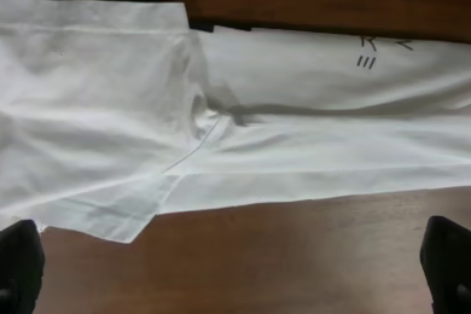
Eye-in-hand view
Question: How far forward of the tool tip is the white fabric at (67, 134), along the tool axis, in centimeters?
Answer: 17

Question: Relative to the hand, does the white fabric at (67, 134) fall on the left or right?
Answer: left

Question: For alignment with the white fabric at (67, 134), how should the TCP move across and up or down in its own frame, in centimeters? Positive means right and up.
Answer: (-12, -7)

